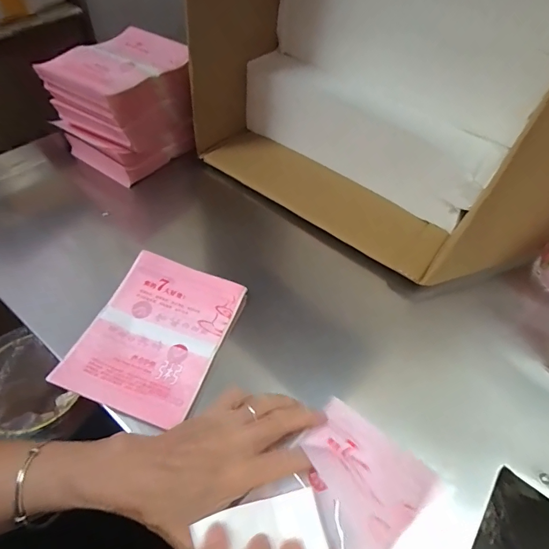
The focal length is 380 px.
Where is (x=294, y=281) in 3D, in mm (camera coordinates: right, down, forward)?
(34, 12, 671)

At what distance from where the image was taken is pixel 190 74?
492 mm

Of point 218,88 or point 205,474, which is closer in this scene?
point 205,474

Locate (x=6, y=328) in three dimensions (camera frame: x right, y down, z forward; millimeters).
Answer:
(-586, 118, 836)

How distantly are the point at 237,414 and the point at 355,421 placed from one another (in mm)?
109

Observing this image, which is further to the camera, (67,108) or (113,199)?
(113,199)

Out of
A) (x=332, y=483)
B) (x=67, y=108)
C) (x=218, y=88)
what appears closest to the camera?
(x=332, y=483)

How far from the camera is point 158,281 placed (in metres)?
0.415

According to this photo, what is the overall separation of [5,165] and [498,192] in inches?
22.57

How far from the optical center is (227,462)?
279 millimetres

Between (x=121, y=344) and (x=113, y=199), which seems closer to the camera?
(x=121, y=344)

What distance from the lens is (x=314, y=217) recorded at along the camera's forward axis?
58.6cm

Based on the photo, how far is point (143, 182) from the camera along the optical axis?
53.3 cm

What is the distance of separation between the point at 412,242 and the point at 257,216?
8.65 inches

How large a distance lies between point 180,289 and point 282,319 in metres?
0.349

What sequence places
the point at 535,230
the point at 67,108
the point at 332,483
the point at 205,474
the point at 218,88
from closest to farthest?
the point at 205,474 < the point at 332,483 < the point at 535,230 < the point at 67,108 < the point at 218,88

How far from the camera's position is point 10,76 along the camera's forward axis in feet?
2.012

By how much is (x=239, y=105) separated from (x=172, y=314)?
407 mm

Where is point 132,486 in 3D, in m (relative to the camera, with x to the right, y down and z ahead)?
(-0.099, 0.148, 0.267)

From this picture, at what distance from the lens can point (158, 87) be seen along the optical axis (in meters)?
0.489

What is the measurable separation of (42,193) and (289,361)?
0.573 m

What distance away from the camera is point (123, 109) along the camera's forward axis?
449 mm

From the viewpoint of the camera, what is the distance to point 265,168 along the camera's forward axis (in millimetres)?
561
